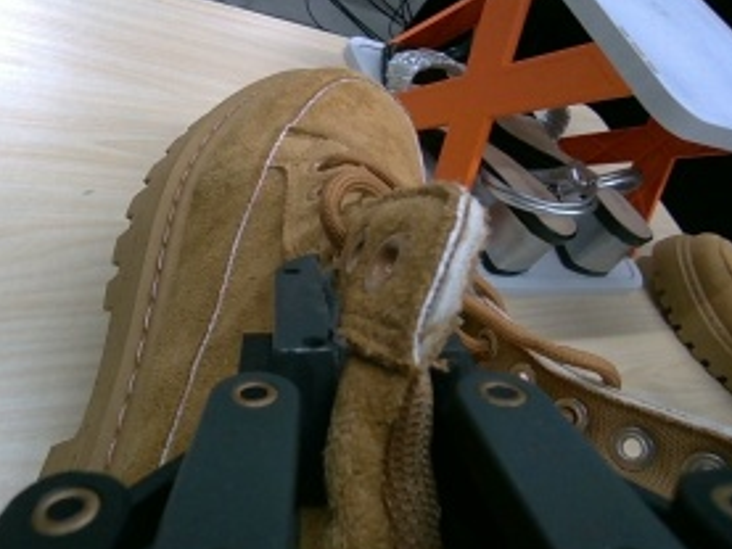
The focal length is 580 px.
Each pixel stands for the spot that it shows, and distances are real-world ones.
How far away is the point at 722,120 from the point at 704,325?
263mm

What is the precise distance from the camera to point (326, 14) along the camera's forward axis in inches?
72.24

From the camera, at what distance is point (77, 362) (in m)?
0.23

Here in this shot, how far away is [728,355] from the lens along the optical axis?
520 millimetres

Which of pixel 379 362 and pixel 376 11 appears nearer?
pixel 379 362

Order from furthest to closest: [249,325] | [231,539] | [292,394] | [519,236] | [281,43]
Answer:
[281,43] → [519,236] → [249,325] → [292,394] → [231,539]

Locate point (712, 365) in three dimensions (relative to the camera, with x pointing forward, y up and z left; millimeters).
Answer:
(531, -78, -294)

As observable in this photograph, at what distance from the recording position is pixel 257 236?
0.466 feet

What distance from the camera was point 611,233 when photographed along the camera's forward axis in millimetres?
457

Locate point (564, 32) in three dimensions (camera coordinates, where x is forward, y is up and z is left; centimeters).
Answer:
(135.7, 55.3, -44.7)

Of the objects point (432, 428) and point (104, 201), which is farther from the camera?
point (104, 201)

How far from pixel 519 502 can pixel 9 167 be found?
290 millimetres

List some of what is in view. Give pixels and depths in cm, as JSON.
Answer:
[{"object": "boot", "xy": [252, 233], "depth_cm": 14.3}]

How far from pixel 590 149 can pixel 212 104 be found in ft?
1.26

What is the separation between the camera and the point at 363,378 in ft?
0.27

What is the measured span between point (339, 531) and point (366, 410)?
0.053 ft

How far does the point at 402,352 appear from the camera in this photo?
0.08 meters

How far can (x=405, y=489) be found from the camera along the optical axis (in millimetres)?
77
